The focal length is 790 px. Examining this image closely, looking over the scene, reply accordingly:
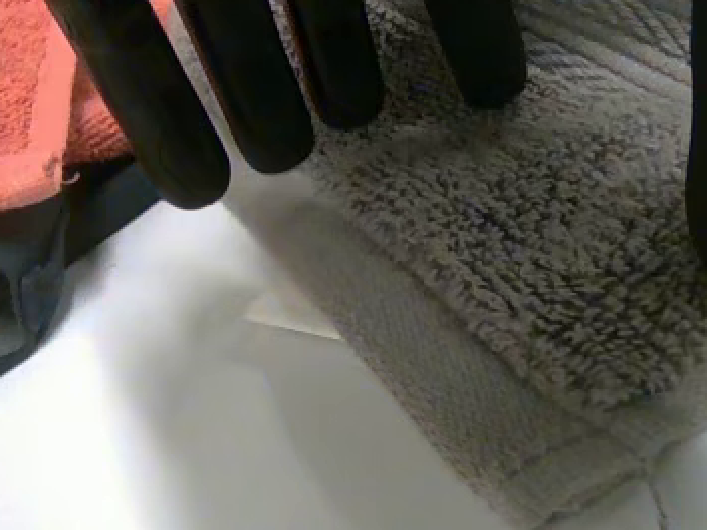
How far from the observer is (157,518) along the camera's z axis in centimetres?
13.9

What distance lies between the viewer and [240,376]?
0.158 m

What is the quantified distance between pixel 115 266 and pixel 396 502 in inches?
4.56

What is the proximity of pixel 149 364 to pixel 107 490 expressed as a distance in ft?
0.100

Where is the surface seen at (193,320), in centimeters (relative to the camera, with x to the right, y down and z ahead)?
(-3.4, 1.2, 17.6)

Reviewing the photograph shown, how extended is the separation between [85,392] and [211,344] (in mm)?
30

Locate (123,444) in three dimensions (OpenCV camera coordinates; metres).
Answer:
(-0.043, 0.034, 0.155)

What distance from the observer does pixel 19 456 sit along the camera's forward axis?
16.6 cm

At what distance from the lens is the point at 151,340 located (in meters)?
0.177

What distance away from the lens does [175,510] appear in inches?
5.46

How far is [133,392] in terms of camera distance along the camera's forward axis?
16.6 centimetres

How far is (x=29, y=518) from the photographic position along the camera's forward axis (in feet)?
0.494

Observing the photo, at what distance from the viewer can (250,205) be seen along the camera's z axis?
194 millimetres

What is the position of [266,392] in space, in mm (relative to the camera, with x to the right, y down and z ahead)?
(-16, 24, 153)

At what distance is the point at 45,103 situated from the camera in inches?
8.35

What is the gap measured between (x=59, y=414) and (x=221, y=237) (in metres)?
0.055
